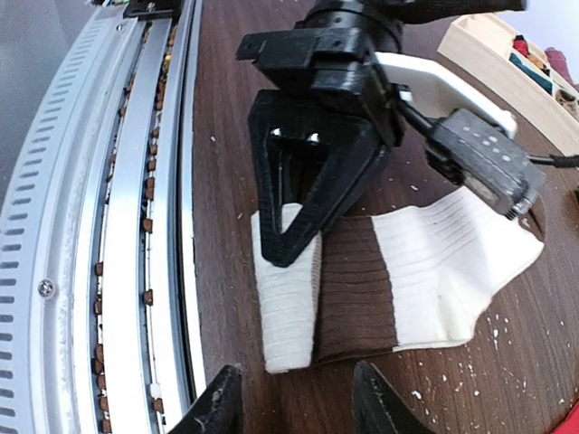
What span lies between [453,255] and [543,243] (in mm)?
121

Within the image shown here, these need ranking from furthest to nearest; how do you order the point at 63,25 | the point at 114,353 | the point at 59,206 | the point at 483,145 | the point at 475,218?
the point at 63,25
the point at 475,218
the point at 59,206
the point at 114,353
the point at 483,145

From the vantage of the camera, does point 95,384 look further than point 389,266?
No

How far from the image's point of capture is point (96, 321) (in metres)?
0.135

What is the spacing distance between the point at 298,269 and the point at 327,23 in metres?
0.126

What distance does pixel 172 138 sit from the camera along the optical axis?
7.79 inches

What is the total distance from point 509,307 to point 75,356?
0.278m

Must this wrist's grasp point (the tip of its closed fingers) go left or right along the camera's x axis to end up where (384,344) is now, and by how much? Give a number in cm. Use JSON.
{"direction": "right", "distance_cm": 4.9}

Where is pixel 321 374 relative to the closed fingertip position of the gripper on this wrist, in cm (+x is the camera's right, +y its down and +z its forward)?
(1.3, 2.7, 5.1)

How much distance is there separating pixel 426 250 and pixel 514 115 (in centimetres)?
28.8

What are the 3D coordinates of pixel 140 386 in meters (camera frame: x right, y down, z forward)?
(-0.075, 0.085, 0.123)

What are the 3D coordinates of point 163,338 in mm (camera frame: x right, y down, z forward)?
(-66, 63, 138)

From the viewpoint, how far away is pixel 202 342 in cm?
14.2

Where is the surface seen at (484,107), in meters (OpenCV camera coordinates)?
(0.079, -0.044, 0.105)

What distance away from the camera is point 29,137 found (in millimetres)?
174

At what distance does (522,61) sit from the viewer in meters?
0.331

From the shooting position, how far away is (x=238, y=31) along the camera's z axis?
0.925 feet

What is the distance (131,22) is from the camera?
263 millimetres

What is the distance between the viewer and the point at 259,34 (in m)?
0.125

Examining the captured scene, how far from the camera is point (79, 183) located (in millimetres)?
166

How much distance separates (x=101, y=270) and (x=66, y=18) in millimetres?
357

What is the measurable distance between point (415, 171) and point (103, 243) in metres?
0.221

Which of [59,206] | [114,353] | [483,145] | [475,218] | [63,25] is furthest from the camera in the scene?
[63,25]

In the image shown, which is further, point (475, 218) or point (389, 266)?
point (475, 218)

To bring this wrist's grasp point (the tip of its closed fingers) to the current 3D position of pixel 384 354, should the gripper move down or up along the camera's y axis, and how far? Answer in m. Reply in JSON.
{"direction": "down", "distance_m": 0.023}

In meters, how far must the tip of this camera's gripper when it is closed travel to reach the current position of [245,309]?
0.067
